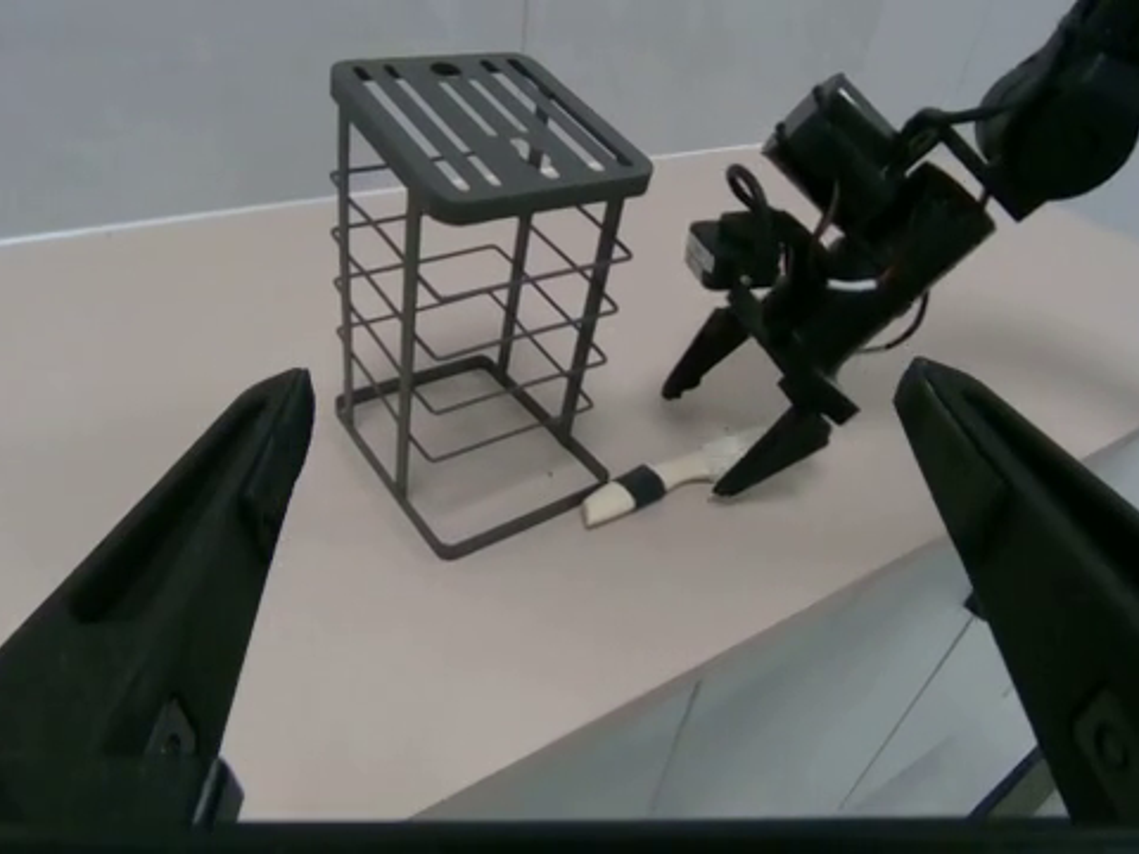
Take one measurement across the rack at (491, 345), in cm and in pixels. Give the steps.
True size ~ 25.9 cm
Opposite edges: (491, 55), (491, 542)
Size in the image = 542 - 55 = 487 px
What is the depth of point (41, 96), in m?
0.590
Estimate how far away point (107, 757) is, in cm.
6.5
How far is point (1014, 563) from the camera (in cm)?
9.7
